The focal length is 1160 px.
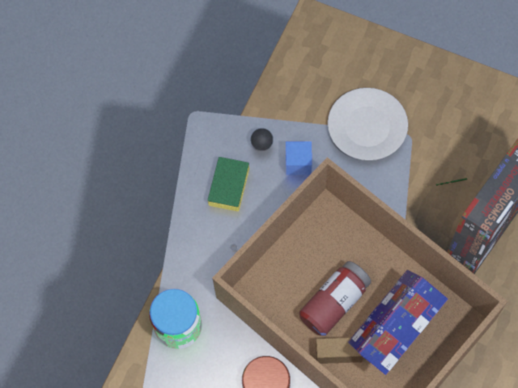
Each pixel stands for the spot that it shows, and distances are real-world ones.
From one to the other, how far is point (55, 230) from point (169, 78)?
1.744 ft

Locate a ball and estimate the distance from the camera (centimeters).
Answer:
(261, 139), 215.1 centimeters

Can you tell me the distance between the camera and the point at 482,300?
78.64 inches

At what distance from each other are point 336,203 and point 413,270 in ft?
0.619

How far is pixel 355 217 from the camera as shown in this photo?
2.130 meters

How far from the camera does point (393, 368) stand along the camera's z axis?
6.643 ft

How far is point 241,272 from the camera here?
81.38 inches

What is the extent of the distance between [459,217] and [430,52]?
13.55 inches

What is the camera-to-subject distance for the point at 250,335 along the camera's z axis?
2.055 meters

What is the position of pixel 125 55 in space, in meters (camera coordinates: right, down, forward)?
(-0.373, -0.389, 3.239)

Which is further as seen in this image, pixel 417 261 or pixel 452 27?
pixel 452 27

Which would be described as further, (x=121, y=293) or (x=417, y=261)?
(x=121, y=293)

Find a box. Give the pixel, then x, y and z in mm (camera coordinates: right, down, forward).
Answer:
(336,351), at (133, 271, 1990)

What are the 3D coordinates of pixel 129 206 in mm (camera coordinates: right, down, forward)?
(-343, 33, 3071)

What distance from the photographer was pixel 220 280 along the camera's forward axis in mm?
1969

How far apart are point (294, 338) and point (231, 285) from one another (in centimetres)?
14.6

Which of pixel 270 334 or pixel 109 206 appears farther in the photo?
pixel 109 206

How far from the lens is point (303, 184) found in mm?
2031

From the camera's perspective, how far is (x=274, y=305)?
6.796 feet
